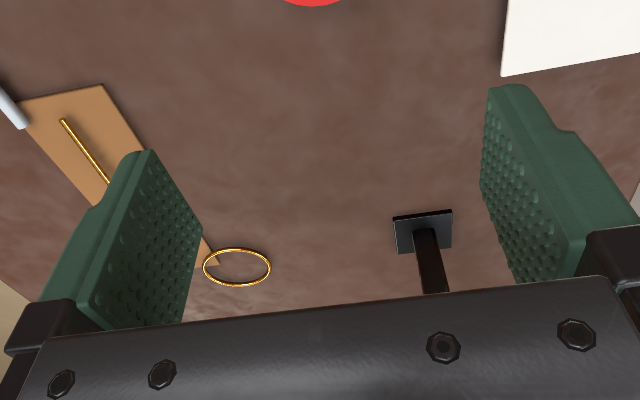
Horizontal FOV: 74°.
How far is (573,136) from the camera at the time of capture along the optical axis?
92mm

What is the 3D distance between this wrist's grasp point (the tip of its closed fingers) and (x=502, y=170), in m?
0.051

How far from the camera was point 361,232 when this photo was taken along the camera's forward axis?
52.9cm

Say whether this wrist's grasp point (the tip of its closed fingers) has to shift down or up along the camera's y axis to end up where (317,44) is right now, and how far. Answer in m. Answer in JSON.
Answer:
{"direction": "up", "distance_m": 0.119}

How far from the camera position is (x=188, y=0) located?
324mm

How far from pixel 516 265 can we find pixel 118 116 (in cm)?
38.5

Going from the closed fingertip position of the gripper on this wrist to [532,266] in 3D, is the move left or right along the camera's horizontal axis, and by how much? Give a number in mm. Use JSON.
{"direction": "right", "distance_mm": 47}

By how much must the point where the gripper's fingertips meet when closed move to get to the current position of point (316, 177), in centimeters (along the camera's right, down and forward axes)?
(-0.5, -1.5, 32.9)

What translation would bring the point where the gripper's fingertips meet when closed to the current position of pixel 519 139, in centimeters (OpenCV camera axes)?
(4.4, -0.4, -3.6)

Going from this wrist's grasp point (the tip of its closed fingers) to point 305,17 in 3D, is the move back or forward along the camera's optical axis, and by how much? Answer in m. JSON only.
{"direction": "forward", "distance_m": 0.203}

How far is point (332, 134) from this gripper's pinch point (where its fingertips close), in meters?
0.292

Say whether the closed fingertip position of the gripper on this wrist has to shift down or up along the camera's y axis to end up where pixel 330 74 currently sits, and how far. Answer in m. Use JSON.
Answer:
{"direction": "up", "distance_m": 0.100}

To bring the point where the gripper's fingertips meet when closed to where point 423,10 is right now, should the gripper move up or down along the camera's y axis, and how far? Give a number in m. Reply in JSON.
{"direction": "up", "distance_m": 0.139}

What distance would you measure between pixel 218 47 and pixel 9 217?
35.9cm

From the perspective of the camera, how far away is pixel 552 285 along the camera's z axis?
0.063 m

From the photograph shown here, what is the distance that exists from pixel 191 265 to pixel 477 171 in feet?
1.265

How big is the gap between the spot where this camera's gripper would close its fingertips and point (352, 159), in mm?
314

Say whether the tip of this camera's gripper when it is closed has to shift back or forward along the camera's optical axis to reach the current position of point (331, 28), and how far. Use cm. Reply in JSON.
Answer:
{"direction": "forward", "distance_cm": 20.9}

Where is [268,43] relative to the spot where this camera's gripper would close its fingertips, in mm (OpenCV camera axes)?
(-44, -120, 218)

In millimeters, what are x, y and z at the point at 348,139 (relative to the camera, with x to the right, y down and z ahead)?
(29, -61, 422)
